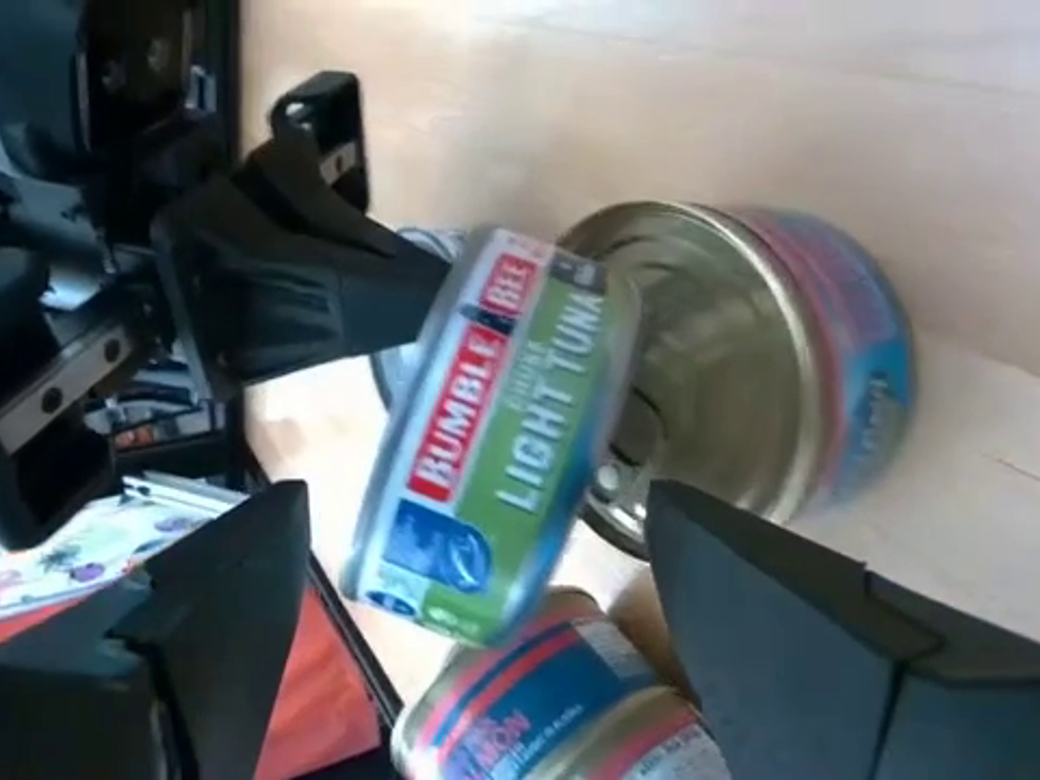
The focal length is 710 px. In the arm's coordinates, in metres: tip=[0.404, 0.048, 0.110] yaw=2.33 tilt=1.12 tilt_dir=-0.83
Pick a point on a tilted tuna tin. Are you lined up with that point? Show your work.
Tilted tuna tin: at (495, 436)
Going straight down, the gripper lands at: (571, 492)
Offset right in the picture: about -0.011 m
Offset up in the picture: about 0.007 m
Picture right, in the arm's axes = (cos(yaw), sin(yaw)) = (cos(2.33), sin(2.33)) = (-0.688, 0.725)
Picture up, in the arm's axes = (-sin(yaw), cos(yaw)) = (-0.725, -0.688)
Move = offset right * picture right + offset up * picture up = -0.011 * (-0.688, 0.725) + 0.007 * (-0.725, -0.688) = (0.002, -0.013) m
New position = tip + move = (0.404, 0.048) + (0.002, -0.013) = (0.406, 0.035) m
Length of the move = sqrt(0.002^2 + (-0.013)^2) = 0.013 m
Lined up (within 0.02 m)? 0.013 < 0.02, so yes
